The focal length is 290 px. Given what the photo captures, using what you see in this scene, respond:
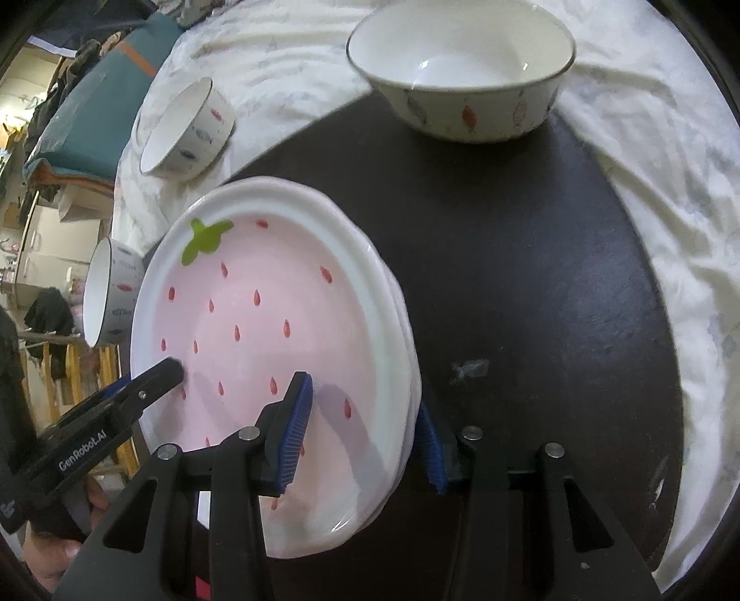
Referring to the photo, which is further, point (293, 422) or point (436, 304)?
point (436, 304)

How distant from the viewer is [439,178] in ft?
0.447

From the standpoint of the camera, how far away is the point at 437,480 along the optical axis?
2.66 inches

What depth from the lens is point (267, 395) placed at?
0.141m

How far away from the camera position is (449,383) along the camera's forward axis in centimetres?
12.4

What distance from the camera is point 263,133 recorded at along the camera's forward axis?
0.199m

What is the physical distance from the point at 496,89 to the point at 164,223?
1.012ft

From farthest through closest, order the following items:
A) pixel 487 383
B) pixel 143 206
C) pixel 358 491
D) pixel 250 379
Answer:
pixel 143 206 → pixel 250 379 → pixel 487 383 → pixel 358 491

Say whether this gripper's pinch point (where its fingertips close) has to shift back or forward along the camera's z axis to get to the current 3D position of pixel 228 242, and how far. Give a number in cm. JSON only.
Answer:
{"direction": "forward", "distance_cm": 2.3}

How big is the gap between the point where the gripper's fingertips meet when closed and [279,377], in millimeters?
42

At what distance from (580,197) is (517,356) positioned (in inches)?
3.49

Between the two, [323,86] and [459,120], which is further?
[323,86]

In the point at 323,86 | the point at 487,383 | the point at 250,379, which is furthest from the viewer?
the point at 323,86

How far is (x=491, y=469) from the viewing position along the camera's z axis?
0.195 ft

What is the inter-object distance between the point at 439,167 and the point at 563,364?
11.8cm

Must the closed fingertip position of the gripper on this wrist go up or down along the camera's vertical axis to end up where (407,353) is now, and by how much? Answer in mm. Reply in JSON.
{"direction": "up", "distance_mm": 22}

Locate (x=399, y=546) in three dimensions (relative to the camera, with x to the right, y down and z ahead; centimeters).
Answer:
(2.4, 13.9, 12.1)

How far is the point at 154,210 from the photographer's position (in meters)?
0.259

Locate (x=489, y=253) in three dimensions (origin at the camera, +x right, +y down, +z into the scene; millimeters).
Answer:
(62, -26, 123)

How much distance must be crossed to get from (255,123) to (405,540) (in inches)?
13.14

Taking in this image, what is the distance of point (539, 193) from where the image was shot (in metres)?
0.114

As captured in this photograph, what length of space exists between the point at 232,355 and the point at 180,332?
54 millimetres

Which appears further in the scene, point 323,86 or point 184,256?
point 323,86

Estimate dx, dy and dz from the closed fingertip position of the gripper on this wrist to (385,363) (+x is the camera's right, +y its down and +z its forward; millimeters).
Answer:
(8, -18, -37)

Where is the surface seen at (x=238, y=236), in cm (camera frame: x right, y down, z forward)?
(-6.7, -4.0, 14.8)

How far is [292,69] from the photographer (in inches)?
7.93

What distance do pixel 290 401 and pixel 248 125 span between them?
245 millimetres
